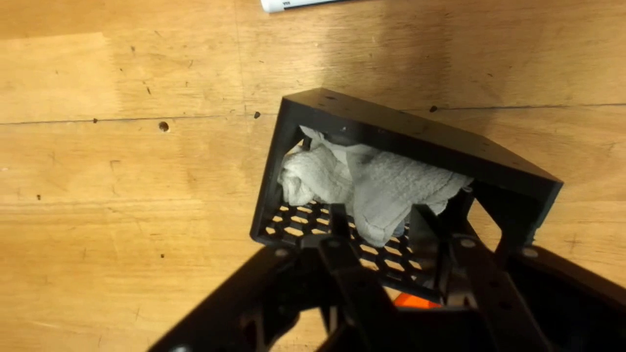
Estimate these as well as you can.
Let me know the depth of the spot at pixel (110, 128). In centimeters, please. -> 33.7 cm
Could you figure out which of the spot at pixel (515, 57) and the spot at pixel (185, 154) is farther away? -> the spot at pixel (185, 154)
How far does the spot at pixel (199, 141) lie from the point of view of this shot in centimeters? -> 32.6 cm
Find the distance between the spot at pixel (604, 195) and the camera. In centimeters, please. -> 28.3 cm
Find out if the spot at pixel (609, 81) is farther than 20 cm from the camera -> yep
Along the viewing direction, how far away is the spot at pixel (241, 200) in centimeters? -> 33.5 cm
